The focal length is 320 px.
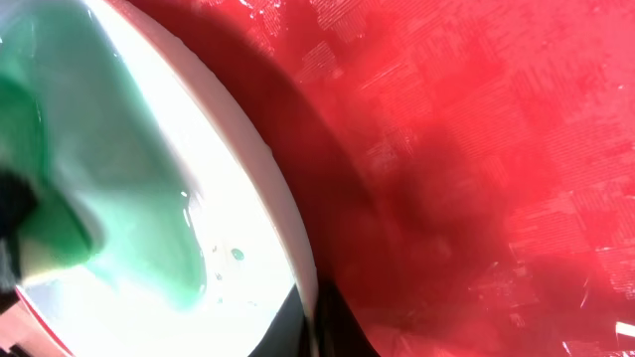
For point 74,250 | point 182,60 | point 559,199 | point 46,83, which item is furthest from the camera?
point 74,250

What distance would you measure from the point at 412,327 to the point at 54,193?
156 millimetres

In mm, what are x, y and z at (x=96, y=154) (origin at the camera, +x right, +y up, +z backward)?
(-82, 9, -119)

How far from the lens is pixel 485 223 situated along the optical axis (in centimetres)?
6.9

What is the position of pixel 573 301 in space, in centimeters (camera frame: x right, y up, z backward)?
(5.3, -2.6, -6.7)

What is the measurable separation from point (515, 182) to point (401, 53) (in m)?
0.034

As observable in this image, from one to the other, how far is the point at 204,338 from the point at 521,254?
12.7 centimetres

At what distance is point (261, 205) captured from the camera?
0.090 m

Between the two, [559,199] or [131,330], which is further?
[131,330]

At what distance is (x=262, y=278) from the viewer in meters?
0.106

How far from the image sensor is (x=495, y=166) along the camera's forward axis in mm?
63

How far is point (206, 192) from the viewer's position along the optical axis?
0.336ft

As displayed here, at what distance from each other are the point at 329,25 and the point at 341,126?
0.021 meters

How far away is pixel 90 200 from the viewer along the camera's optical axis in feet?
0.435

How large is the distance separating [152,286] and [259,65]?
113mm

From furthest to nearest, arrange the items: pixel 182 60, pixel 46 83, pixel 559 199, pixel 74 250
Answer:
pixel 74 250
pixel 46 83
pixel 182 60
pixel 559 199

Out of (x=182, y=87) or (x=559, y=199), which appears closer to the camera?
(x=559, y=199)

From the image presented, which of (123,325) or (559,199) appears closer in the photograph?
(559,199)

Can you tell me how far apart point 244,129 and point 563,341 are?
3.52 inches

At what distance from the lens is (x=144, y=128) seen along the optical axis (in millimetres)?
103

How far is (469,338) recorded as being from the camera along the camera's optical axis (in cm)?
8.2

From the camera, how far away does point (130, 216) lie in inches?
4.93

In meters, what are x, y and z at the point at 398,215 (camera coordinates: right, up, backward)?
(0.019, -0.009, -0.077)
